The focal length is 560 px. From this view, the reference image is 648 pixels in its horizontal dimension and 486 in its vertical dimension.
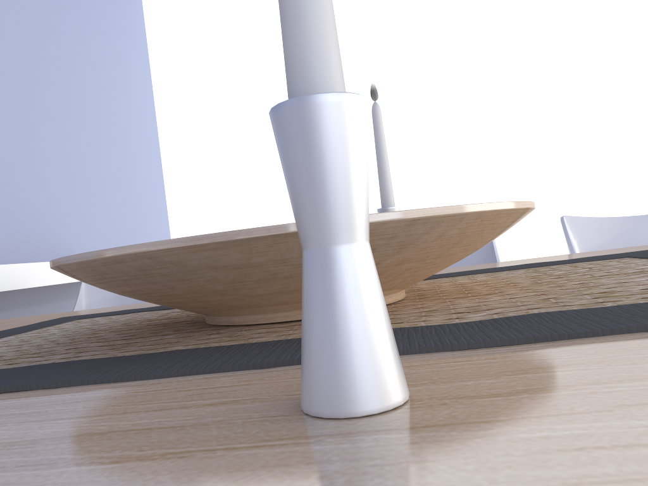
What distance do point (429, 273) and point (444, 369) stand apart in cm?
26

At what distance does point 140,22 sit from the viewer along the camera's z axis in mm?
3291

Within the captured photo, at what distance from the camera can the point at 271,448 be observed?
0.19m

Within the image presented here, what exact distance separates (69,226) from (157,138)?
112 cm

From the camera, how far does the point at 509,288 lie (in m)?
0.57

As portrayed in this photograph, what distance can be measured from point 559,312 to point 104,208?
8.46 ft

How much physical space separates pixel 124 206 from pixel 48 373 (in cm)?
260

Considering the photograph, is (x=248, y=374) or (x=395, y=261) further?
(x=395, y=261)

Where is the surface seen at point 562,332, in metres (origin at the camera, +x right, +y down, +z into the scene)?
(0.13, 0.05, 0.30)

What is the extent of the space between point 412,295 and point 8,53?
2.12 metres

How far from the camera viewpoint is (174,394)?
29 cm

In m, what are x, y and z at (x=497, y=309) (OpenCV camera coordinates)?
(0.13, 0.05, 0.43)

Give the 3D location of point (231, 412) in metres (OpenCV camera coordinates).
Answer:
(-0.04, 0.07, 0.24)

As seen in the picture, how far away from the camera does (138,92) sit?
10.3 ft

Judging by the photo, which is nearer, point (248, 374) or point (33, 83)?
point (248, 374)

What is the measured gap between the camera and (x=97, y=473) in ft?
0.61

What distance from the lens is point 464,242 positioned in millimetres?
464

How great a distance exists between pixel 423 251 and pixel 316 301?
0.77ft

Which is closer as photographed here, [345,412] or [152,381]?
[345,412]

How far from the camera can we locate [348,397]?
0.69 ft

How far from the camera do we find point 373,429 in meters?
0.19

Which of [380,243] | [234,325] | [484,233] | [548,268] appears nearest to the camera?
[380,243]

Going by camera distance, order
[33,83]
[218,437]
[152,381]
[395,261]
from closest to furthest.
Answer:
[218,437]
[152,381]
[395,261]
[33,83]
